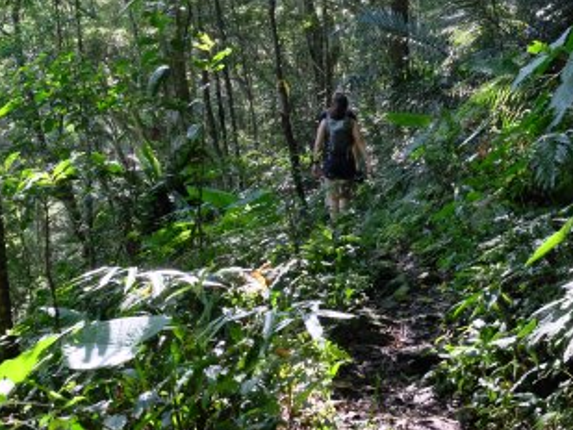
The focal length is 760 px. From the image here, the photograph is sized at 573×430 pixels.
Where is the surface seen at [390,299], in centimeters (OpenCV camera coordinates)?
(79, 64, 583)

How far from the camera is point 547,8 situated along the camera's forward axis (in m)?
9.98

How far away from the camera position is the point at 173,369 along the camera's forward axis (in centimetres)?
275

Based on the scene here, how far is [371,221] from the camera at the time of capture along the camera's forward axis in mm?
7945

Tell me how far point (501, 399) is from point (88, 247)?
366 centimetres

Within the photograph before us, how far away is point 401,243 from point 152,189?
2780 mm

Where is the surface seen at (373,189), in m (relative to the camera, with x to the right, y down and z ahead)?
(1.17, -0.34, 10.20)

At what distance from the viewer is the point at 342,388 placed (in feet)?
13.1

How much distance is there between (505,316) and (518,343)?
54 cm

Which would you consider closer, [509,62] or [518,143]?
[518,143]

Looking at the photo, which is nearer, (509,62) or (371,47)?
(509,62)

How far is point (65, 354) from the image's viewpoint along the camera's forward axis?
7.60 ft

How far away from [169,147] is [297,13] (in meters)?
10.4

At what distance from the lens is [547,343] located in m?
3.57

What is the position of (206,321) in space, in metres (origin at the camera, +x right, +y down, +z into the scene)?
(-0.35, 0.47, 3.46)

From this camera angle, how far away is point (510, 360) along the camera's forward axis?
3795 mm

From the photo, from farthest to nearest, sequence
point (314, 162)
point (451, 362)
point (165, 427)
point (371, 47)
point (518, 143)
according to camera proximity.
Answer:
point (371, 47)
point (314, 162)
point (518, 143)
point (451, 362)
point (165, 427)

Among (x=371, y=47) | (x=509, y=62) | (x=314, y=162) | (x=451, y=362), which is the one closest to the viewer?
(x=451, y=362)

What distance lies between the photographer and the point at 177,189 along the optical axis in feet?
20.9

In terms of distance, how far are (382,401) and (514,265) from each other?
1.14m

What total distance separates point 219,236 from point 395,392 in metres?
2.51

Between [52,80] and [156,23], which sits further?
[52,80]

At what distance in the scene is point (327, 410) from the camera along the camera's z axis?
10.7 feet
